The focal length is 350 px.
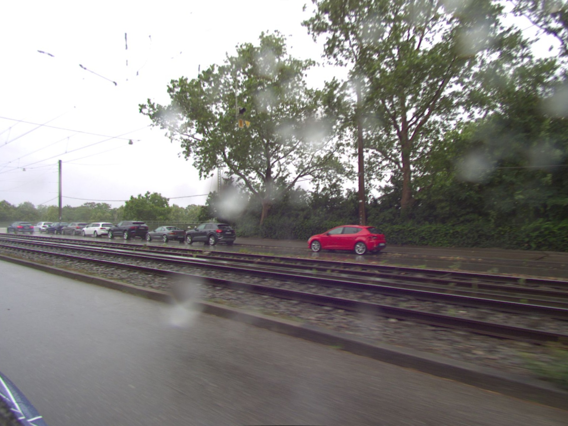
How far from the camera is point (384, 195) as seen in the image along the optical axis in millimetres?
24316

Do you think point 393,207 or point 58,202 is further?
point 58,202

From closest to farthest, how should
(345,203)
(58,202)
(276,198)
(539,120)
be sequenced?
(539,120) → (345,203) → (276,198) → (58,202)

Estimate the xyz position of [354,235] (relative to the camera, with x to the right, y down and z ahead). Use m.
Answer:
(3.50, 1.07, 17.44)

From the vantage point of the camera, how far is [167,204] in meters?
55.5

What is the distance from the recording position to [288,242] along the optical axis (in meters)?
26.8

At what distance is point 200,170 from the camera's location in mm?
32790

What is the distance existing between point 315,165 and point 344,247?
48.7 ft

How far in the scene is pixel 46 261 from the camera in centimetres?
1192

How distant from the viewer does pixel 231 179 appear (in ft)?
99.2

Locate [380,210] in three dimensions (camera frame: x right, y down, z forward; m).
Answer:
(6.69, -0.15, 24.37)

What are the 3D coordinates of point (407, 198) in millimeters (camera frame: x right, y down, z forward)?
(7877, -871, 22544)

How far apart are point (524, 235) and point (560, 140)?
466 cm

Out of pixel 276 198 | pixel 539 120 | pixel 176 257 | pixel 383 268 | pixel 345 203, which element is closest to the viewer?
pixel 383 268

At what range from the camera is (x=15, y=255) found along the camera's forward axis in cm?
1398

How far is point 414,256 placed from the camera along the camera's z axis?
681 inches

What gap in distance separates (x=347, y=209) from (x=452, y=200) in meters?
8.84

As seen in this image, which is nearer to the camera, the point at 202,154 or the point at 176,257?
the point at 176,257

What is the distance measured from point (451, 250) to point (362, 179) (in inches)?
435

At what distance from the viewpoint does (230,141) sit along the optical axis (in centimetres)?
2551

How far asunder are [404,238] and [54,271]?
60.3 ft

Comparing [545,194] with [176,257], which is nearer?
[176,257]

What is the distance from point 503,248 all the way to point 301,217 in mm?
13618
